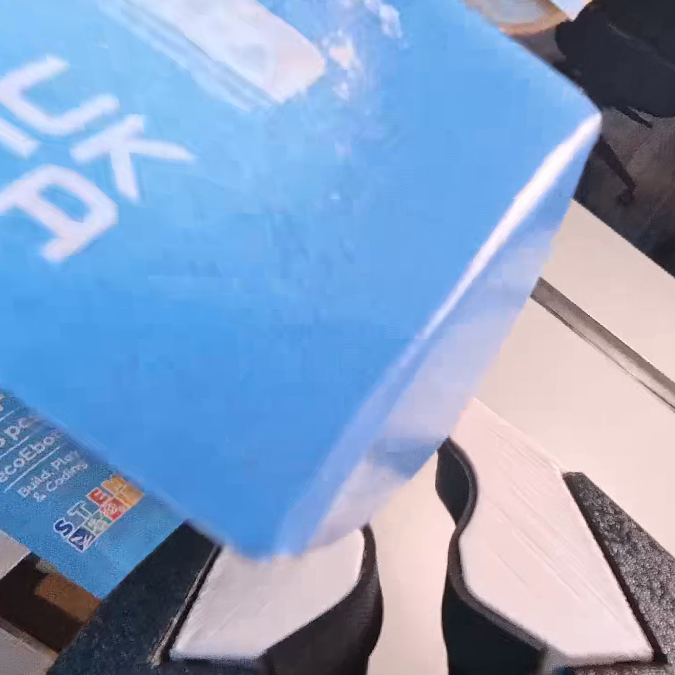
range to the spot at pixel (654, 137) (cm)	262
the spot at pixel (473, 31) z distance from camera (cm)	6
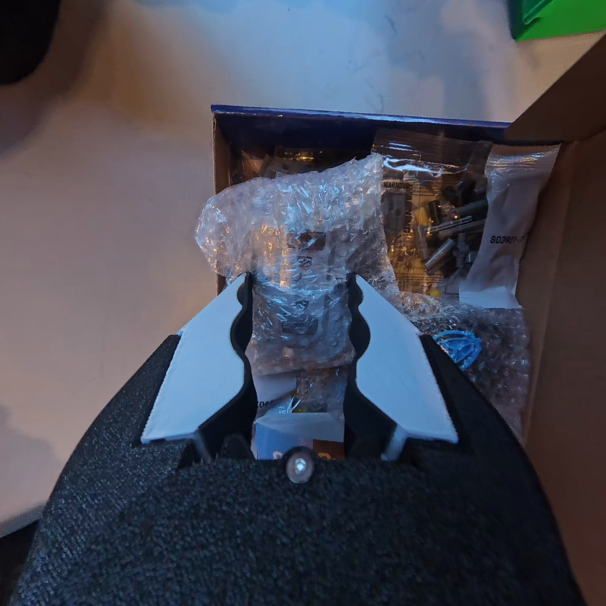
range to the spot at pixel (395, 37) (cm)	19
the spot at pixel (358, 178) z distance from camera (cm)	13
